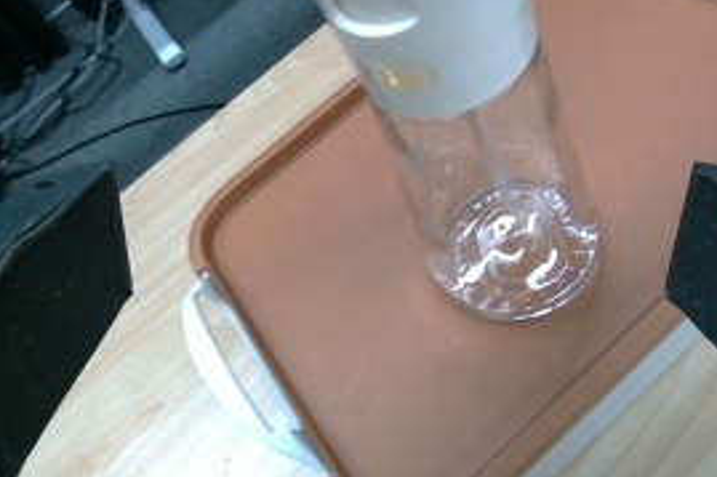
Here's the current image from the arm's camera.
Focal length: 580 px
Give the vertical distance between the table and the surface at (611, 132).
~8.7 cm

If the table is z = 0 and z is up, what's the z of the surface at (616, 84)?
~8.7 cm

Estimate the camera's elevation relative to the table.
~28.8 cm

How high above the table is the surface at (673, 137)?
~8.7 cm

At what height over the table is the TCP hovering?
~20.0 cm

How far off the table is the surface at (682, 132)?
~8.7 cm

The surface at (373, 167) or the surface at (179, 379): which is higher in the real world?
the surface at (373, 167)

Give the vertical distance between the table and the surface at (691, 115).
~8.7 cm

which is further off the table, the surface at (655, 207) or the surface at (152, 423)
the surface at (655, 207)

